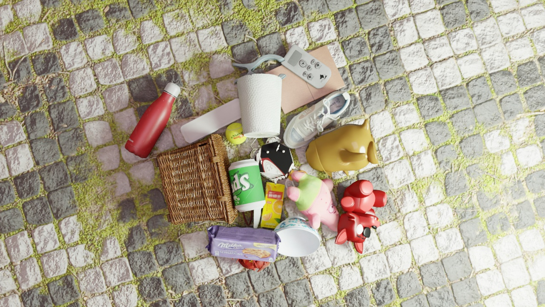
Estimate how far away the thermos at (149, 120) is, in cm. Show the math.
Edge pixels: (175, 83), (134, 154)
True size across the line of sight ≈ 24.3 cm
Size in pixels = √((175 - 134)² + (154 - 83)²) = 82 px
Focal length ≈ 390 px
Distance = focal length · true size / size in pixels = 390 · 24.3 / 82 = 115.6 cm
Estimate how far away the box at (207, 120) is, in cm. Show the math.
Edge pixels: (183, 136), (240, 107)
True size across the line of sight ≈ 19.4 cm
Size in pixels = √((240 - 183)² + (136 - 107)²) = 64 px
Distance = focal length · true size / size in pixels = 390 · 19.4 / 64 = 118.2 cm
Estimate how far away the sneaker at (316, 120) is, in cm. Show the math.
Edge pixels: (284, 143), (346, 92)
True size across the line of sight ≈ 24.2 cm
Size in pixels = √((346 - 284)² + (143 - 92)²) = 80 px
Distance = focal length · true size / size in pixels = 390 · 24.2 / 80 = 118.0 cm
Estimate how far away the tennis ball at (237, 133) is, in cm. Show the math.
Edge pixels: (231, 123), (239, 144)
True size across the line of sight ≈ 6.7 cm
Size in pixels = √((239 - 231)² + (144 - 123)²) = 22 px
Distance = focal length · true size / size in pixels = 390 · 6.7 / 22 = 118.8 cm
